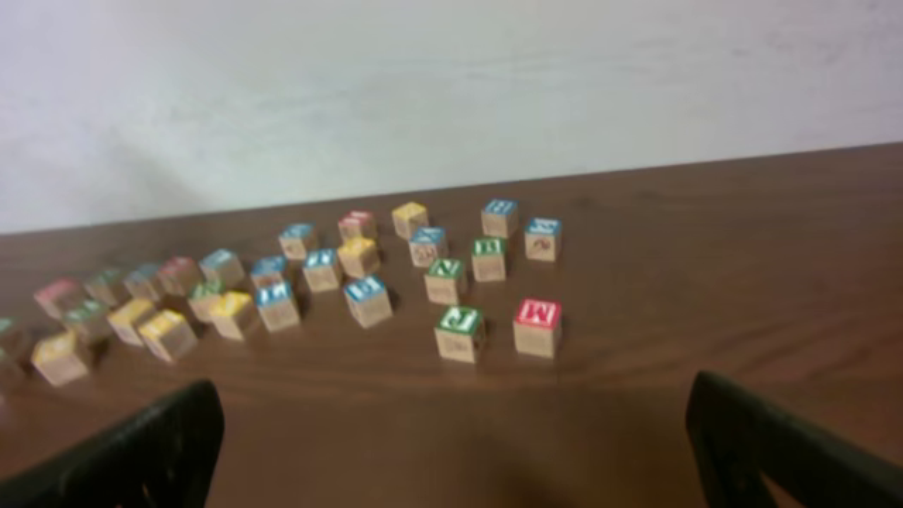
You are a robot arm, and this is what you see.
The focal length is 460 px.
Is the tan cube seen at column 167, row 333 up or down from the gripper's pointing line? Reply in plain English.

Move down.

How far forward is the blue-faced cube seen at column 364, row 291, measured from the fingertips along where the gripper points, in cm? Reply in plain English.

That'd be 27.7 centimeters.

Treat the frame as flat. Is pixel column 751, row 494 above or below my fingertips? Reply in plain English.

Pixel column 751, row 494 appears below the fingertips in the frame.

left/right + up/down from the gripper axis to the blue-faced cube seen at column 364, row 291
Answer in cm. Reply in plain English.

You'd move 7.4 centimeters left and 12.6 centimeters down.

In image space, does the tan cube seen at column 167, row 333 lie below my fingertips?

No.

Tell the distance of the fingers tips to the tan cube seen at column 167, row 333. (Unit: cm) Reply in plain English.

That's about 39.3 centimeters.

